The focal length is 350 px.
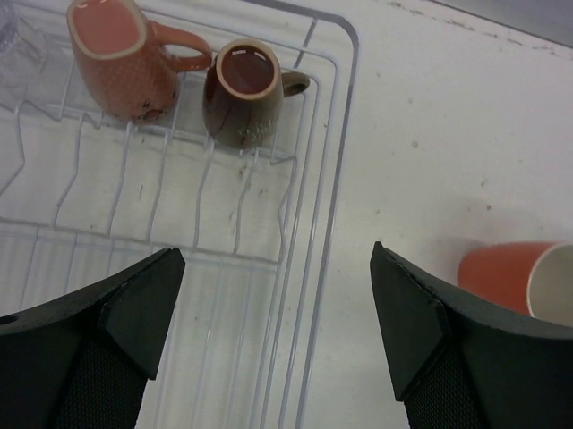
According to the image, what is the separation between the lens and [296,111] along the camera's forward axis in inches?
13.54

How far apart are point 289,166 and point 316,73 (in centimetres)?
9.9

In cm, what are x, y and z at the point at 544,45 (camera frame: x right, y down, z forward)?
(29.1, -19.8, 39.7)

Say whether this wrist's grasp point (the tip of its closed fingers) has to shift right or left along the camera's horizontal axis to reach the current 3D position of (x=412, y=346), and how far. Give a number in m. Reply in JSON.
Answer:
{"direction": "right", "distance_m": 0.042}

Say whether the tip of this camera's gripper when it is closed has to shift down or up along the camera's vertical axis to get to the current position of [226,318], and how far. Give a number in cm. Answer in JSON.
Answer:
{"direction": "down", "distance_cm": 7.0}

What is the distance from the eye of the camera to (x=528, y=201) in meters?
0.384

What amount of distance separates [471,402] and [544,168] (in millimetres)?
419

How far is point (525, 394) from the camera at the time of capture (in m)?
0.050

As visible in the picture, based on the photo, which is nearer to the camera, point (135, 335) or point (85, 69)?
point (135, 335)

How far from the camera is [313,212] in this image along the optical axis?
0.342m

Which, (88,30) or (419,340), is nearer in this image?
(419,340)

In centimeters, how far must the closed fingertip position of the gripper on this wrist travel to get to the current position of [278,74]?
14.6

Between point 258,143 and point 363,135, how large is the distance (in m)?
0.120

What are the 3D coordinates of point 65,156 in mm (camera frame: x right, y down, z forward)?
(-201, -54, 306)

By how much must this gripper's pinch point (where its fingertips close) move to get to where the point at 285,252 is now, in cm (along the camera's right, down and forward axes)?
(0.2, 0.9, 18.7)

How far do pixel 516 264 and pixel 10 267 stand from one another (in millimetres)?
425

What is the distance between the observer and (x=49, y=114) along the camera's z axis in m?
0.303

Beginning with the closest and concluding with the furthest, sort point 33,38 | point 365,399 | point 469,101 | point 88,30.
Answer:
point 88,30, point 33,38, point 365,399, point 469,101

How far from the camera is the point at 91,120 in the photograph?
30.9cm

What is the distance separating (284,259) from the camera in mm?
335

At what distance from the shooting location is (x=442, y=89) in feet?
1.221

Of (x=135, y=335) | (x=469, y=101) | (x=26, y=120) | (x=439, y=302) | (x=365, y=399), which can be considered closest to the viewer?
(x=439, y=302)

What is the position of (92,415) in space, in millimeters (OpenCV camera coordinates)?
(-50, 49, 86)

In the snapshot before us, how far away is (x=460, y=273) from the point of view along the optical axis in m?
0.360

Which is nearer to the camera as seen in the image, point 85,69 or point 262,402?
point 85,69

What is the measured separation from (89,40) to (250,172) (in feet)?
0.526

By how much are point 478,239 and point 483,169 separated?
0.253 ft
